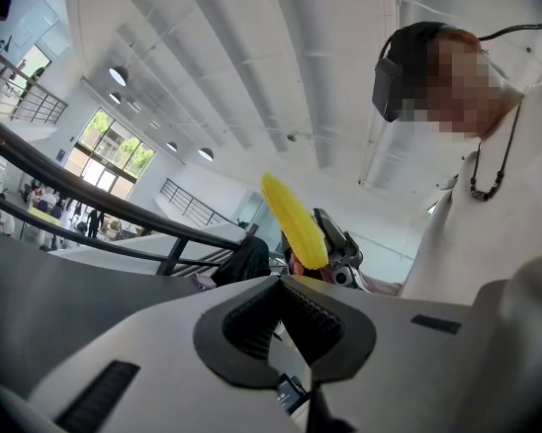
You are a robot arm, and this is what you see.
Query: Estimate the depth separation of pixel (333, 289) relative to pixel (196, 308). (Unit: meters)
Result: ~0.021 m.
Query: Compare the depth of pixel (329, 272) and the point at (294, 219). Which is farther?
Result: Pixel (329, 272).
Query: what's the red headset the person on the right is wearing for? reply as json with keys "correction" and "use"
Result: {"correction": "the headset is black, not red", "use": "it looks like a vr headset, probably for viewing virtual scenes or controlling something"}
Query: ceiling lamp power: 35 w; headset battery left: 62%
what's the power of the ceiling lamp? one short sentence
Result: the ceiling lamp's power is 35 w.
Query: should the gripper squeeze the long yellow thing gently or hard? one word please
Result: gently
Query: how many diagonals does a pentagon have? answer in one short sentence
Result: a pentagon has five diagonals.
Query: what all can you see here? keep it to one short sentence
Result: a gripper, a long yellow object, a person in a headset and necklace, railings, big windows, ceiling lamps and some people in the background.
